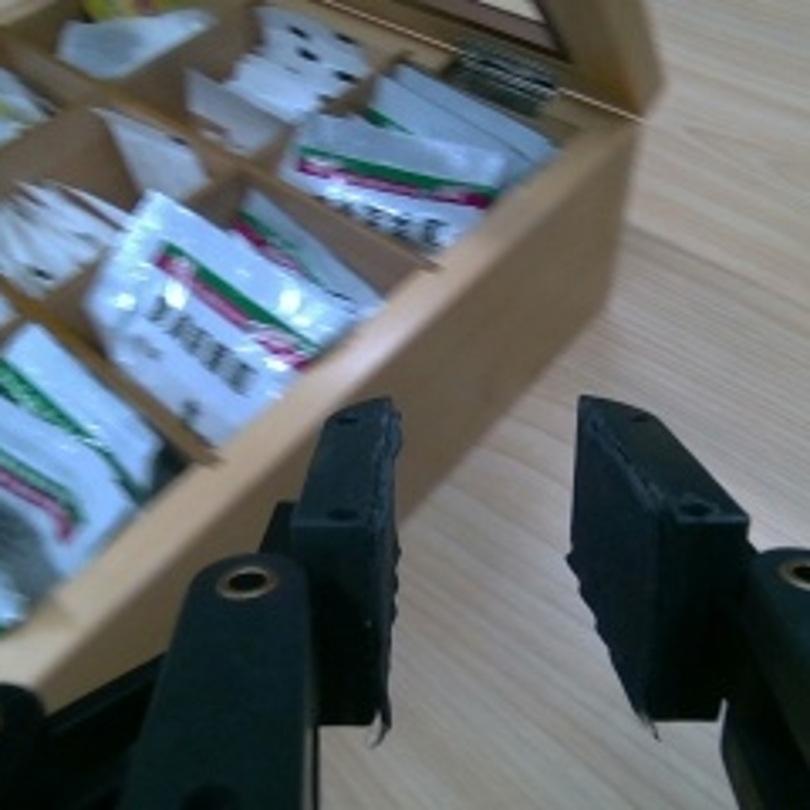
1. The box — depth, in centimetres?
19 centimetres
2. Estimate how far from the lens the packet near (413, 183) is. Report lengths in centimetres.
20 centimetres
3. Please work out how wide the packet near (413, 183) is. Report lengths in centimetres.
3 centimetres
